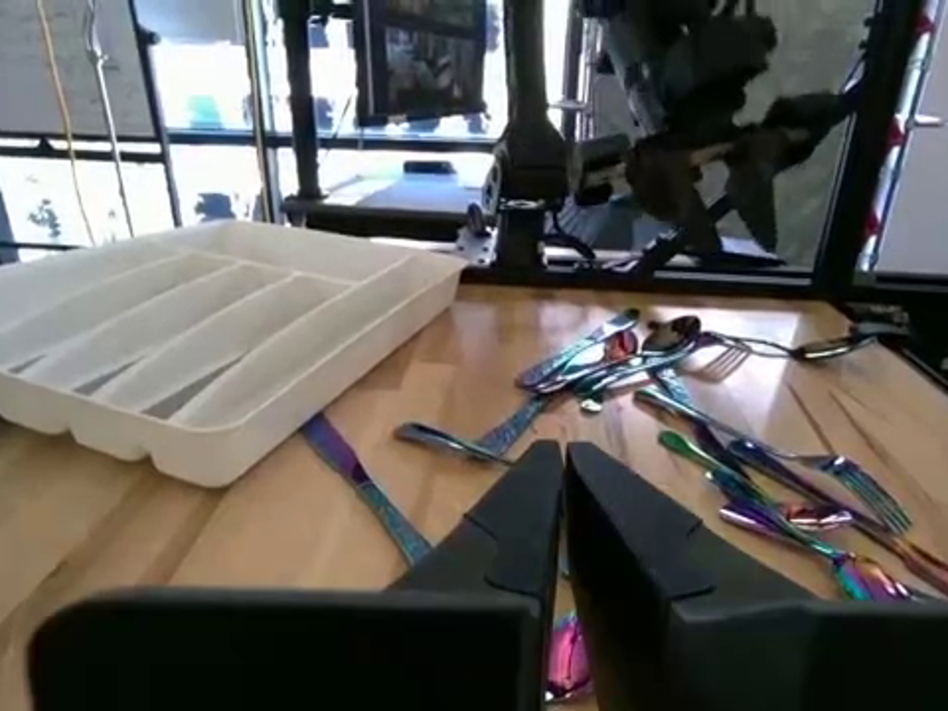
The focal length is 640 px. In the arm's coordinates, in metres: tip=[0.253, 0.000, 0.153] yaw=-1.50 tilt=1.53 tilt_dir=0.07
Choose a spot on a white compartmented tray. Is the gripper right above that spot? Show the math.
White compartmented tray: pixel (170, 372)
Spot straight below the gripper: below the picture
Error right in the picture ≈ -0.237 m
Error up in the picture ≈ 0.305 m
Picture right, in the arm's axes = (cos(yaw), sin(yaw)) = (cos(-1.50), sin(-1.50)) = (0.071, -0.997)
Picture up, in the arm's axes = (-sin(yaw), cos(yaw)) = (0.997, 0.071)
Move = error right * picture right + error up * picture up = -0.237 * (0.071, -0.997) + 0.305 * (0.997, 0.071) = (0.287, 0.258) m
Goal = tip + move = (0.253, 0.000) + (0.287, 0.258) = (0.540, 0.258) m
Distance to move = sqrt(0.287^2 + 0.258^2) = 0.386 m
Lined up (within 0.02 m)? 0.386 >= 0.02, so no
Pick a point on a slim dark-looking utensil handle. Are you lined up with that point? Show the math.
Slim dark-looking utensil handle: pixel (324, 437)
Spot straight below the gripper: below the picture
Error right in the picture ≈ -0.132 m
Error up in the picture ≈ 0.292 m
Picture right, in the arm's axes = (cos(yaw), sin(yaw)) = (cos(-1.50), sin(-1.50)) = (0.071, -0.997)
Picture up, in the arm's axes = (-sin(yaw), cos(yaw)) = (0.997, 0.071)
Move = error right * picture right + error up * picture up = -0.132 * (0.071, -0.997) + 0.292 * (0.997, 0.071) = (0.282, 0.152) m
Goal = tip + move = (0.253, 0.000) + (0.282, 0.152) = (0.535, 0.152) m
Distance to move = sqrt(0.282^2 + 0.152^2) = 0.320 m
Lined up (within 0.02 m)? 0.320 >= 0.02, so no
